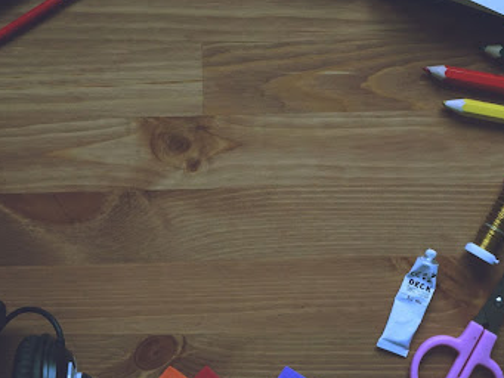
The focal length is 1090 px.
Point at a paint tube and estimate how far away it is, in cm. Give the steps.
Pixel: (410, 304)
Endpoints: (390, 350), (432, 250)
Size in the image = √((432 − 390)² + (350 − 250)²) = 108 px
Physical size ≈ 6.7 cm
Distance from the camera = focal length × physical size ÷ size in the image = 1090 × 6.7 ÷ 108 = 67.6 cm
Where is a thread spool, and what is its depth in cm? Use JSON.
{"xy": [501, 217], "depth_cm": 66.8}
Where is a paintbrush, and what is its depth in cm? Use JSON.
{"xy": [25, 19], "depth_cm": 67.3}
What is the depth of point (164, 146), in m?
0.679
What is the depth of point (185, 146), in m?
0.679
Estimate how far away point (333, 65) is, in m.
0.683
